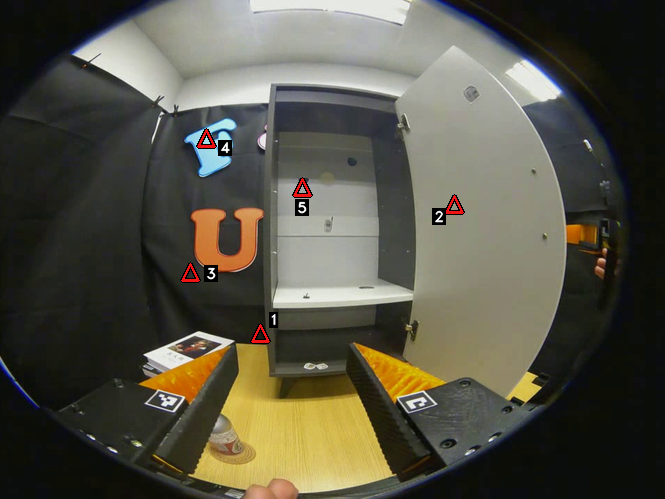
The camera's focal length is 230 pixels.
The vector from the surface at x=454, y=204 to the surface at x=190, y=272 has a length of 895 mm.
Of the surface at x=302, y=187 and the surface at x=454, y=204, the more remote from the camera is the surface at x=302, y=187.
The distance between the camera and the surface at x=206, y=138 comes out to 802 mm.
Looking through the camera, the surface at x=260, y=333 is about 799 mm away.
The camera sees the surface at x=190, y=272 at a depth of 743 mm.
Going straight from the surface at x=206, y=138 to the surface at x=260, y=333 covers 1039 mm.
